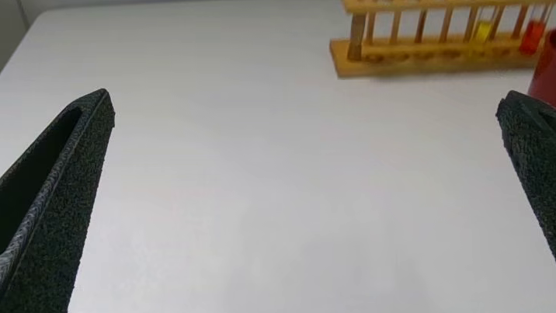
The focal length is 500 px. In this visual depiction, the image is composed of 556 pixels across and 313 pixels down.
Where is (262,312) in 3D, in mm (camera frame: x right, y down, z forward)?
(-10, 104, 345)

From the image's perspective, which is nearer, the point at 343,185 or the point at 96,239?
the point at 96,239

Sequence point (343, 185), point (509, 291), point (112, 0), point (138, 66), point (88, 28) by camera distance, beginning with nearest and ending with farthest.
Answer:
point (509, 291)
point (343, 185)
point (138, 66)
point (88, 28)
point (112, 0)

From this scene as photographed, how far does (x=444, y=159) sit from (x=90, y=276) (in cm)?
30.9

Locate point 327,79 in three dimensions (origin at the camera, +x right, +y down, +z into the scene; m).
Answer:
(0.053, -0.084, 0.543)

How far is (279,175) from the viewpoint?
0.441 m

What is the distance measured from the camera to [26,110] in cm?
52.0

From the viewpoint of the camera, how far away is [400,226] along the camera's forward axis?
39.7 centimetres

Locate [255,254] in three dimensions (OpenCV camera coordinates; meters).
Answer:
(-0.017, 0.072, 0.380)

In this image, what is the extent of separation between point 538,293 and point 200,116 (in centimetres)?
32.6

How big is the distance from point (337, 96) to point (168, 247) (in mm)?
236

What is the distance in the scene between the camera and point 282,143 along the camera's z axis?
47.1cm

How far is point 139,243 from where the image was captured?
1.278ft

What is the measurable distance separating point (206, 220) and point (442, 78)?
310 mm

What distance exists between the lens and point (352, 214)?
0.407 metres

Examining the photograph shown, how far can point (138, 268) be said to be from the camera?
14.66 inches

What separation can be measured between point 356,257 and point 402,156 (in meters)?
0.121

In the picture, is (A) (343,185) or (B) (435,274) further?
(A) (343,185)

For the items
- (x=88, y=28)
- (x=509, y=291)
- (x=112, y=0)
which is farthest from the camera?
(x=112, y=0)

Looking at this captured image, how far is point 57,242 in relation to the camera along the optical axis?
0.301 ft

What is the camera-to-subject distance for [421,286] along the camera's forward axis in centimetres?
35.9

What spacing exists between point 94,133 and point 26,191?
0.99 inches

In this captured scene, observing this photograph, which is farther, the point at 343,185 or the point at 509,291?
the point at 343,185
